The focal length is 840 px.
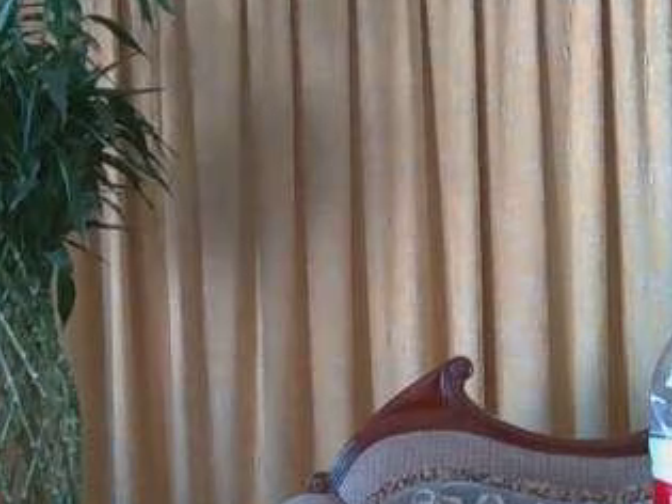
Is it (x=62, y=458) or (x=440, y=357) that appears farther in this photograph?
(x=440, y=357)

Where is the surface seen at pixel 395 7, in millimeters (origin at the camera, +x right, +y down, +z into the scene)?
(165, -692, 2488)

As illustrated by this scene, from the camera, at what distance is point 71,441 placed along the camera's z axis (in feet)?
6.311

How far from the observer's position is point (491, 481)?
1.627 m

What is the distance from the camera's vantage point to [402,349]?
241.0 centimetres

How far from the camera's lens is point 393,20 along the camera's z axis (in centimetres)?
248.7

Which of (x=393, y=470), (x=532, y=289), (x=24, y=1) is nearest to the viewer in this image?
(x=393, y=470)

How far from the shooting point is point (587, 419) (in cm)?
233.0

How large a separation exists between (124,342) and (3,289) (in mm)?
696

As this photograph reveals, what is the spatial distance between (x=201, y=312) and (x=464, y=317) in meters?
0.771

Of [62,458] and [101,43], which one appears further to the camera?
[101,43]

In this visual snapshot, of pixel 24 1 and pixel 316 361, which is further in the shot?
pixel 316 361

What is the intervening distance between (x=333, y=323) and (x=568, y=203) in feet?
2.399

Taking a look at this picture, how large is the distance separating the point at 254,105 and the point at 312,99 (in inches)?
6.78

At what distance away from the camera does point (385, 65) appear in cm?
248.2

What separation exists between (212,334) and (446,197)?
79.3 cm

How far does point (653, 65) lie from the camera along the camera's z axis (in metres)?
2.349

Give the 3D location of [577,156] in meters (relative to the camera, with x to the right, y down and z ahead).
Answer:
(0.652, -0.253, 2.366)

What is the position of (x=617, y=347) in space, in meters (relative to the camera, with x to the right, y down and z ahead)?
(0.769, 0.265, 2.342)

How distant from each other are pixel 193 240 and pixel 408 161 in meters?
0.676

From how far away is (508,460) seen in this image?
1.758 metres

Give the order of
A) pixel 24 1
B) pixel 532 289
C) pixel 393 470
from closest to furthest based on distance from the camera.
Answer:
pixel 393 470
pixel 24 1
pixel 532 289

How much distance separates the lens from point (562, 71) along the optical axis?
7.902 ft
